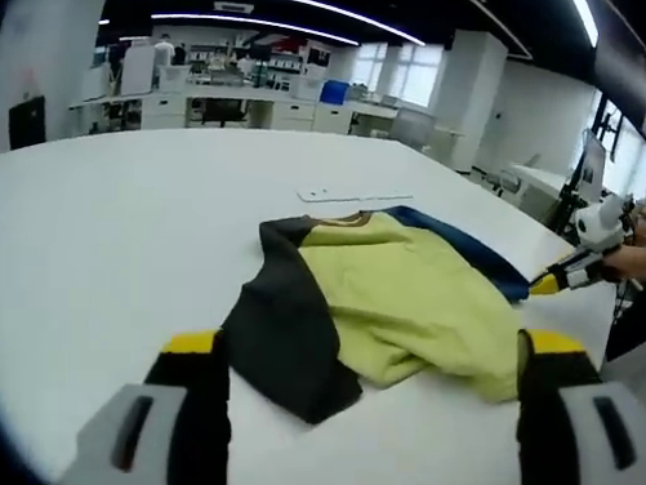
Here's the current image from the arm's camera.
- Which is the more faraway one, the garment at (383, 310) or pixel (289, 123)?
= pixel (289, 123)
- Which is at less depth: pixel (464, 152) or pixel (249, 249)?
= pixel (249, 249)
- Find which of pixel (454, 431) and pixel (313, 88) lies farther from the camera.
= pixel (313, 88)
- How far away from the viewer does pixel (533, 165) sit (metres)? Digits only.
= 2.64
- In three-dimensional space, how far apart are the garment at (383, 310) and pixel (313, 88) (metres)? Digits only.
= 2.59
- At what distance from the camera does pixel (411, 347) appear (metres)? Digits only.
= 0.25
